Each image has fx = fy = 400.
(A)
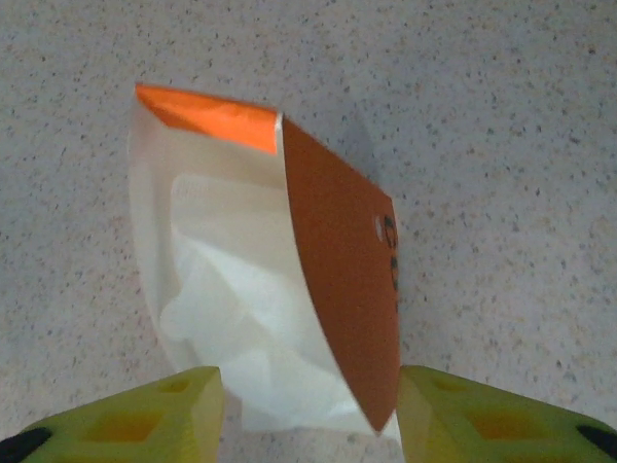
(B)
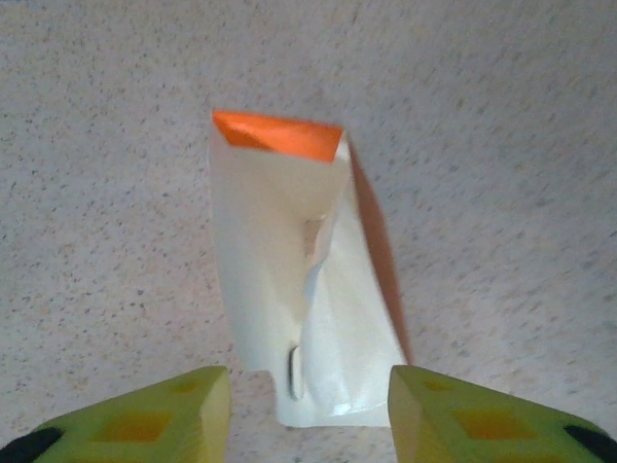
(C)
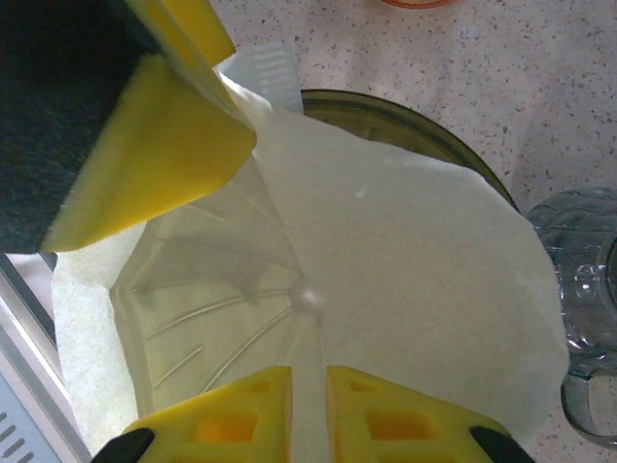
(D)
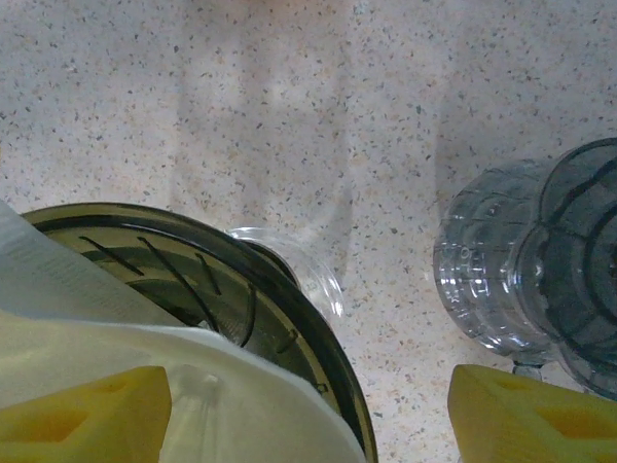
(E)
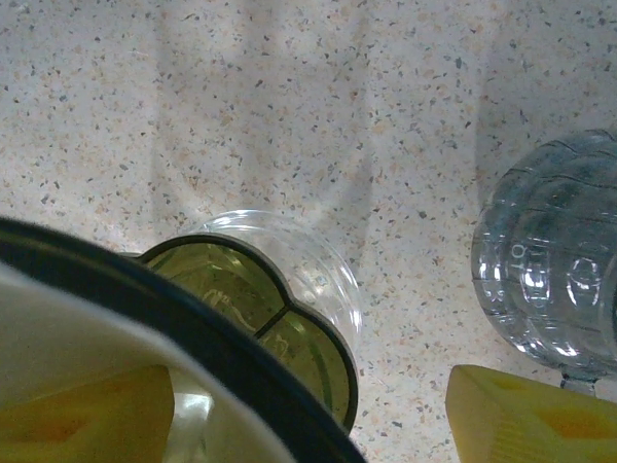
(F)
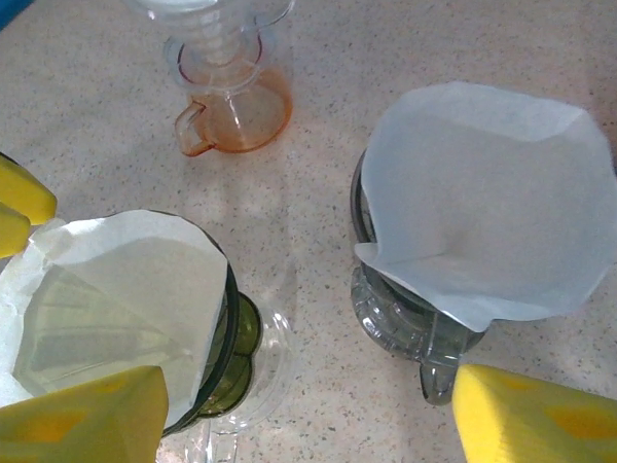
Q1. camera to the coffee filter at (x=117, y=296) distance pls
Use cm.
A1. 19.3 cm

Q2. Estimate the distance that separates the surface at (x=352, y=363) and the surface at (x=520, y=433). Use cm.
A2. 26.2 cm

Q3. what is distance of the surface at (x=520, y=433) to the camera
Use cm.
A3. 6.6 cm

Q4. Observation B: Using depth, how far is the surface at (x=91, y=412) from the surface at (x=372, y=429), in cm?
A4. 19.5 cm

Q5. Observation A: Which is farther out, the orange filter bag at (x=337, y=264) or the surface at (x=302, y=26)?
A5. The surface at (x=302, y=26)

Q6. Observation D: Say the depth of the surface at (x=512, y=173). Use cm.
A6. 20.8 cm

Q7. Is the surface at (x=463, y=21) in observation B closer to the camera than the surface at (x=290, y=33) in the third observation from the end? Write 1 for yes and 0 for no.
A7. 0

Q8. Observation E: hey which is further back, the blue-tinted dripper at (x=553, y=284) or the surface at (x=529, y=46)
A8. The surface at (x=529, y=46)

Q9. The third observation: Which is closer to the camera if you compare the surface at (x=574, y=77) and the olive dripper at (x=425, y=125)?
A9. The olive dripper at (x=425, y=125)

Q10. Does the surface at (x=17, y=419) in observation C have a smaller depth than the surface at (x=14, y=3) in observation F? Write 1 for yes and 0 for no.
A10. 1

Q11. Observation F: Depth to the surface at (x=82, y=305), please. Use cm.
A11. 18.8 cm

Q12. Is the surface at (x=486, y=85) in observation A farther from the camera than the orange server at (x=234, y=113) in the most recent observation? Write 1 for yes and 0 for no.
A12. 0

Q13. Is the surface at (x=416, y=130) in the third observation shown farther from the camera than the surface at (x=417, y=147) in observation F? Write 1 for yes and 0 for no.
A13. 0

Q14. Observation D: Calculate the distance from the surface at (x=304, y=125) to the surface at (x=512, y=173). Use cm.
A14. 12.0 cm

